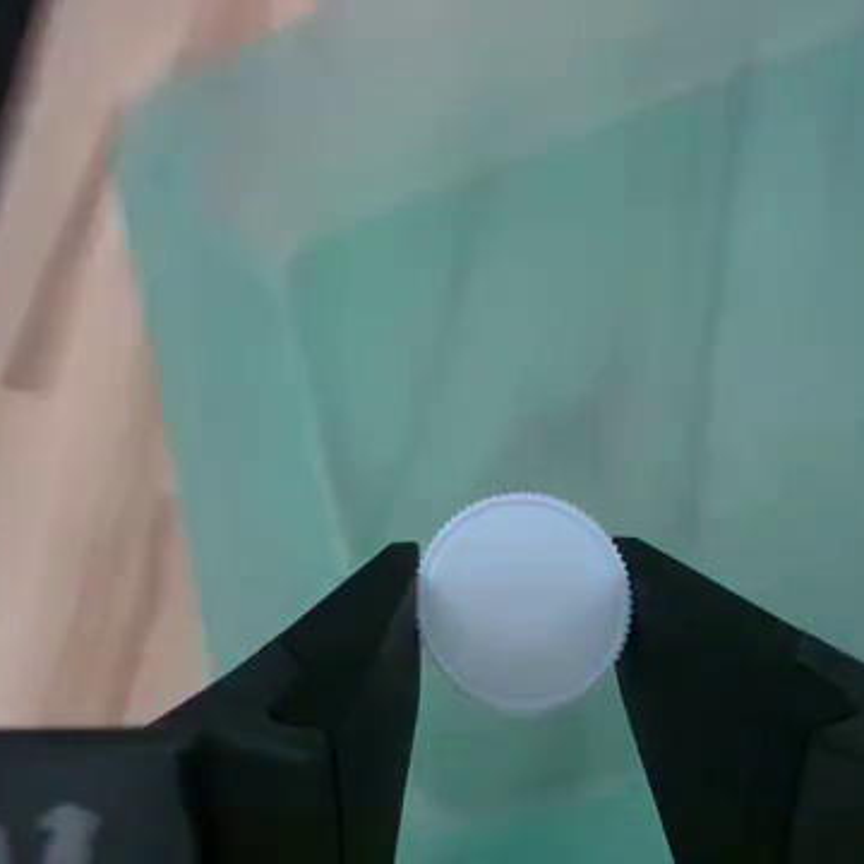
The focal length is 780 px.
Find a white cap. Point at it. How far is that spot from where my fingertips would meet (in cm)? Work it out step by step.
Where the fingertips would meet: pixel (511, 576), depth ≈ 11.0 cm
White cap: pixel (524, 579), depth ≈ 9.9 cm
Forward = object depth − fingertip depth = 9.9 − 11.0 = -1.1 cm
Right of the fingertips ≈ 0.1 cm
Down from the fingertips ≈ -0.1 cm
Straight-line distance = √(forward² + right² + down²) = √((-1.1)² + 0.1² + (-0.1)²) = 1.1 cm
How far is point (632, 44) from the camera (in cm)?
22.2
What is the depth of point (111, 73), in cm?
26.8
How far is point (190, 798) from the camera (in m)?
0.04
